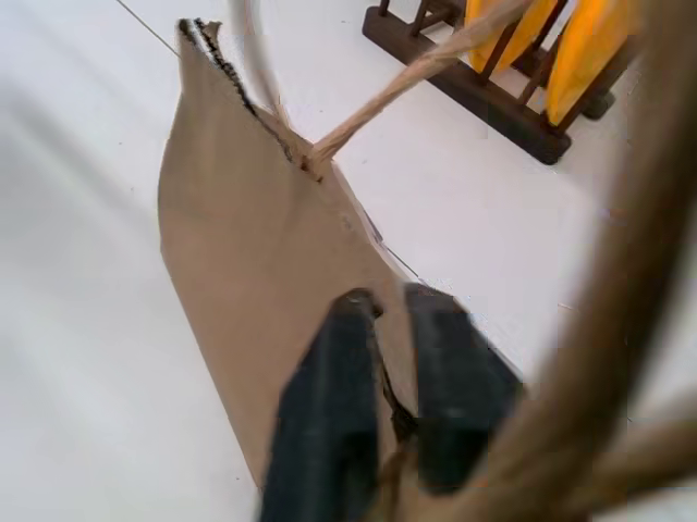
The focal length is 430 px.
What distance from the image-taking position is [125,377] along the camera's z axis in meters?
0.20

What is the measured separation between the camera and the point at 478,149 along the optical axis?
1.122 ft

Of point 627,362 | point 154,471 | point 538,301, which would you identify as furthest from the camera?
point 538,301

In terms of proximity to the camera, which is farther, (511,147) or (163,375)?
(511,147)

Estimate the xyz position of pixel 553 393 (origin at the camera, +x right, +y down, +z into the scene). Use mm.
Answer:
(43, 27, 87)

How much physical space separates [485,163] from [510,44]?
3.56 inches

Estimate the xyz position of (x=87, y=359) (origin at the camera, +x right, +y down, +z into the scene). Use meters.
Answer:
(-0.122, 0.047, 0.204)

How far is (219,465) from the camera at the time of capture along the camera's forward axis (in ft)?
0.63

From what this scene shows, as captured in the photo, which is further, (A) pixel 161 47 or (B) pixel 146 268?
(A) pixel 161 47

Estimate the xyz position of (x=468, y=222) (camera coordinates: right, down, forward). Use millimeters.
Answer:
(87, -27, 300)

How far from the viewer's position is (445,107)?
1.181 feet

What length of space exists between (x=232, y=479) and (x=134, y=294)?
0.11 metres

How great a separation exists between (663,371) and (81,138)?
0.39 m

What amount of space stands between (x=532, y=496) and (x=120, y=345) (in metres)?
0.20

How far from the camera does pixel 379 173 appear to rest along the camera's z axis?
1.005 feet

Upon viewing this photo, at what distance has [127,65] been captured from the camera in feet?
1.02

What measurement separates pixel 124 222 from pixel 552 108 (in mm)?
291

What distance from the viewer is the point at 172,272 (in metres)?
0.22

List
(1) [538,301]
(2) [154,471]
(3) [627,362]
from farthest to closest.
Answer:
(1) [538,301] → (2) [154,471] → (3) [627,362]

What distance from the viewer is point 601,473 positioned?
0.304 ft

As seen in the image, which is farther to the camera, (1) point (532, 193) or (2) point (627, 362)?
(1) point (532, 193)

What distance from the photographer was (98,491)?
178mm

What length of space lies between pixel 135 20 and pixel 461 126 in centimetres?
27.3
